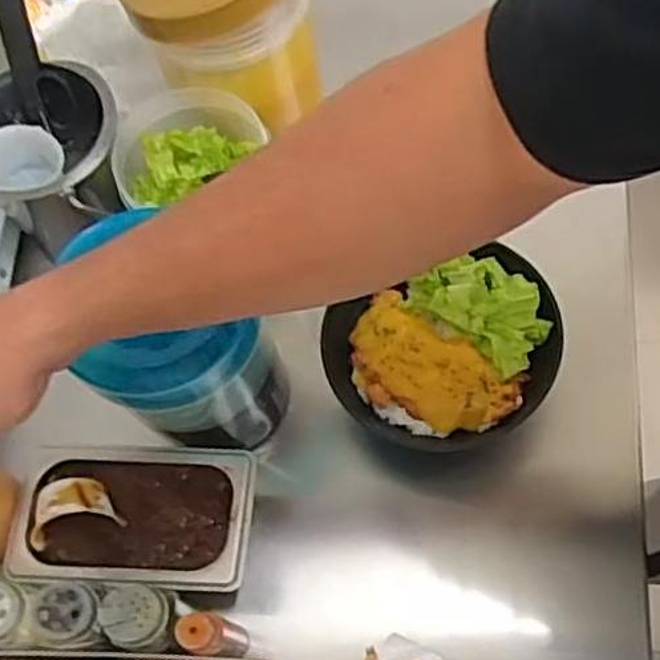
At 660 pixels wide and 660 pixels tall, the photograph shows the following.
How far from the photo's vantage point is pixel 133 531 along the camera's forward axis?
588 mm

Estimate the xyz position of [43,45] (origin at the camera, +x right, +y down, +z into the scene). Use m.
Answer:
(-0.244, -0.236, 0.827)

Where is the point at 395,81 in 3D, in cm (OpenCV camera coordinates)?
(3.2, -10.0, 36.7)

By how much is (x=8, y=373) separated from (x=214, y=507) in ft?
0.659

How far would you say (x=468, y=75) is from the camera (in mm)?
350

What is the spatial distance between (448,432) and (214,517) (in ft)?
0.609

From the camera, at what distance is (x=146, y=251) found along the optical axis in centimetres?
40.9

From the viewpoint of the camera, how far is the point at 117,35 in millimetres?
822

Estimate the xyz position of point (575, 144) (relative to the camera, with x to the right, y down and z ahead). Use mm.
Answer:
(99, -69, 321)

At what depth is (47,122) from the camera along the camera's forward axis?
717mm

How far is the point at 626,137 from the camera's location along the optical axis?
305 millimetres

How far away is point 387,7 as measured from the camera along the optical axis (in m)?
1.578

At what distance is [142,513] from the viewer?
594 mm

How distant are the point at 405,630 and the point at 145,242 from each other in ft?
3.002

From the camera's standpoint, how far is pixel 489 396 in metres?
0.595
